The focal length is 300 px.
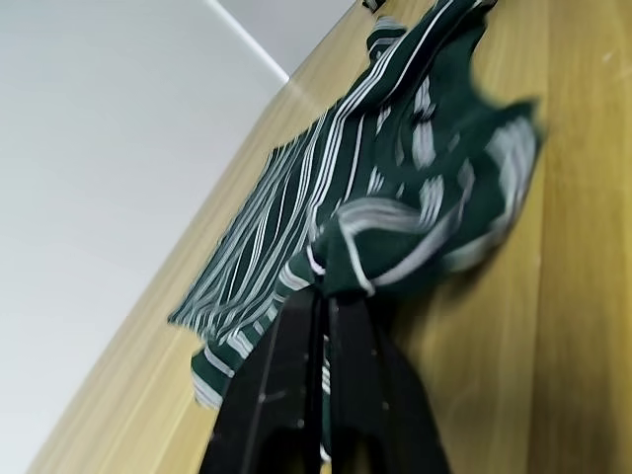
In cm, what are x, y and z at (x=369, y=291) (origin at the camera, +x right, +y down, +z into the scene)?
(1.5, 1.0, 8.7)

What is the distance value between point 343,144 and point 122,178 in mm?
566

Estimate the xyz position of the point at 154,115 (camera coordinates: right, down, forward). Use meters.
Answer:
(-0.365, -0.312, 0.662)

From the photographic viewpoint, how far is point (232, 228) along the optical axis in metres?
0.399

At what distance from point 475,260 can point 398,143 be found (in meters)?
0.110

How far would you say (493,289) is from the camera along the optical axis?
0.104 metres

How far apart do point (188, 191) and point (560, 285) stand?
28.43 inches

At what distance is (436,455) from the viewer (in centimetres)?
4.9

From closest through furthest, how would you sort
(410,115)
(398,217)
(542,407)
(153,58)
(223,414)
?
1. (223,414)
2. (542,407)
3. (398,217)
4. (410,115)
5. (153,58)

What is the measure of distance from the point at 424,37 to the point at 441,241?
0.181 m

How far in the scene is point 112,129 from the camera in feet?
1.984

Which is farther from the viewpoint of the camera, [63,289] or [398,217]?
[63,289]

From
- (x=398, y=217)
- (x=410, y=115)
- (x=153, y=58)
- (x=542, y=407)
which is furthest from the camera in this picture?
(x=153, y=58)

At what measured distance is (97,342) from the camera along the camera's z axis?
1.818 feet

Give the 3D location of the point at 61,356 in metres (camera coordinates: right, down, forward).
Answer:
(-0.449, 0.175, 0.518)

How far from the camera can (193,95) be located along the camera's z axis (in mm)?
720

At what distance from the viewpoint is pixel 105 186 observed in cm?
58.6

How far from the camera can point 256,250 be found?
0.912 feet

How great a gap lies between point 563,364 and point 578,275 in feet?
0.091

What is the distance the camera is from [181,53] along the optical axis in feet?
2.327

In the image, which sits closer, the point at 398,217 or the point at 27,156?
the point at 398,217

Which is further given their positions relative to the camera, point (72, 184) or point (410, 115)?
point (72, 184)
